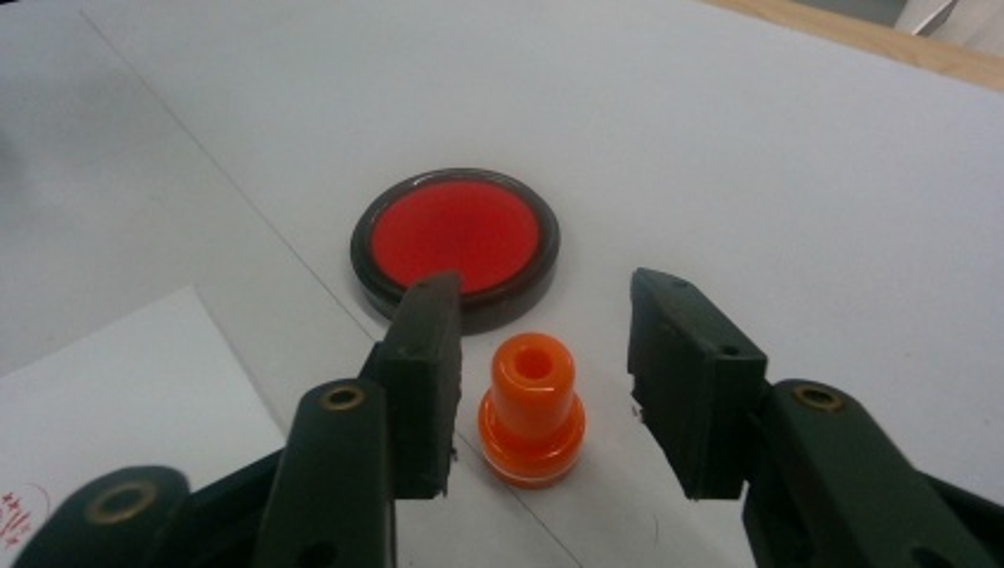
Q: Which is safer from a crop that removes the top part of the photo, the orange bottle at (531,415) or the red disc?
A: the orange bottle
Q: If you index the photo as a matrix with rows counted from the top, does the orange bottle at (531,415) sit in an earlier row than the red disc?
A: no
